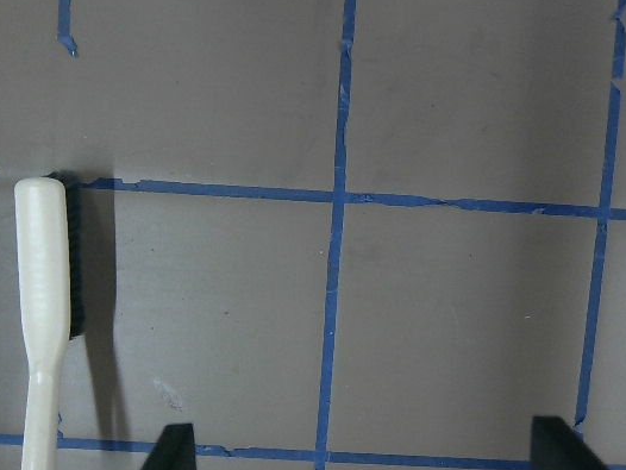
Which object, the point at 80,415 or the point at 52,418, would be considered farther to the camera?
the point at 80,415

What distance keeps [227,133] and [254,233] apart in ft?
0.30

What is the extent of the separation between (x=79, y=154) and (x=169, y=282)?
136 millimetres

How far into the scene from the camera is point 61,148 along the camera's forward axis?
0.48 m

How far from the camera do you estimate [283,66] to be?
47.7 cm

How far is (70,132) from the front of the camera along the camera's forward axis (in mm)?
481

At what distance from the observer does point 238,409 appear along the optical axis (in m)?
0.51

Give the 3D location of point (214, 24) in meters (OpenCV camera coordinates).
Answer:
(-0.084, -0.180, 0.473)

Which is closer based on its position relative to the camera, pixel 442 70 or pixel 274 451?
pixel 442 70

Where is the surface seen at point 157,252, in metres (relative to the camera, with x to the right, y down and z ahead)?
(-0.137, 0.016, 0.491)

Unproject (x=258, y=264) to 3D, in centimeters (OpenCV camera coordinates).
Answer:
(-4.8, 2.6, 49.3)

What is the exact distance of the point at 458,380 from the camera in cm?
50.5

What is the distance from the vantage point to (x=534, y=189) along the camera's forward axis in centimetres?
48.9

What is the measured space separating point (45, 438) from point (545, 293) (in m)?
0.44

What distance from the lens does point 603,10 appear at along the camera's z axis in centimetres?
47.5

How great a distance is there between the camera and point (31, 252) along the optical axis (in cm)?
44.2

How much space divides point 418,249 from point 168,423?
0.910 feet

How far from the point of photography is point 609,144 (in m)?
0.49

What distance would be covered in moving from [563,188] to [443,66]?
0.15 metres

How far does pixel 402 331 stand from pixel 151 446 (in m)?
0.25
